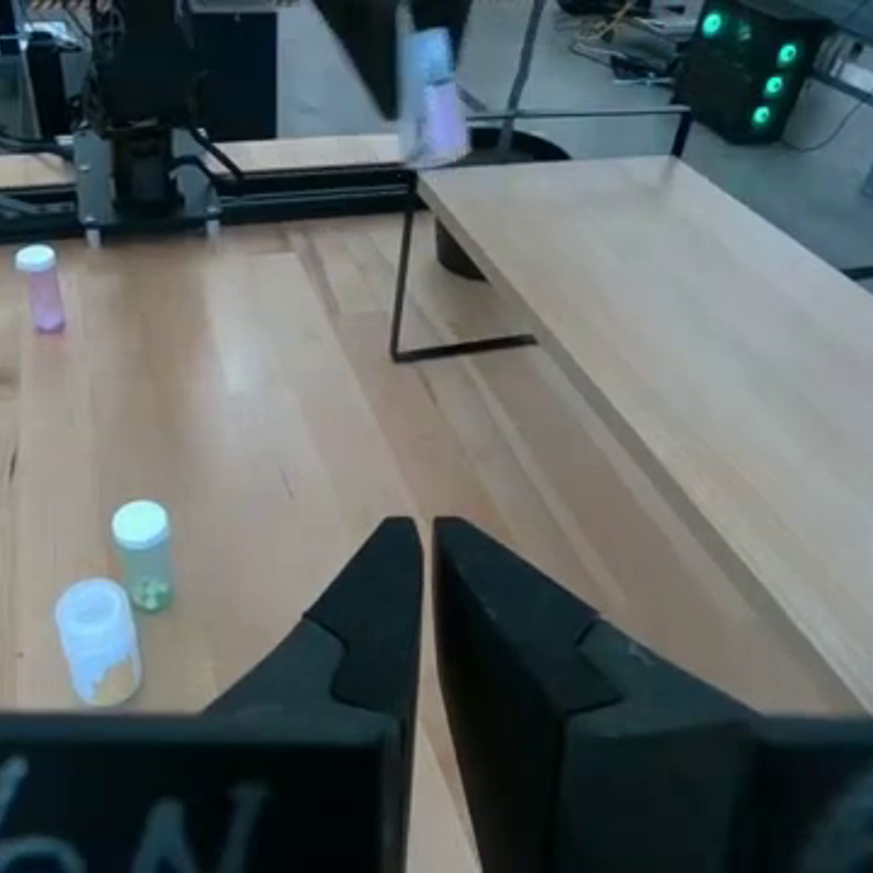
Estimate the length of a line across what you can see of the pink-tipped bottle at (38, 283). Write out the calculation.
Physical span ≈ 6.7 cm
Opposite edges: (33, 245), (46, 331)
Apparent span = √((46 - 33)² + (331 - 245)²) = 87 px
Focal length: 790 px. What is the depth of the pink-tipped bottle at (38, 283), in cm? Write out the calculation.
Distance from the camera = focal length × physical span / apparent span = 790 × 6.7 / 87 = 60.8 cm
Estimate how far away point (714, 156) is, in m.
3.299
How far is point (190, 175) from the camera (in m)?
0.757
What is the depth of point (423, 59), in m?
0.381
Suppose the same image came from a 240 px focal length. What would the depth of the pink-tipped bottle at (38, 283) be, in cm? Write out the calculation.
Distance from the camera = focal length × physical span / apparent span = 240 × 6.7 / 87 = 18.5 cm
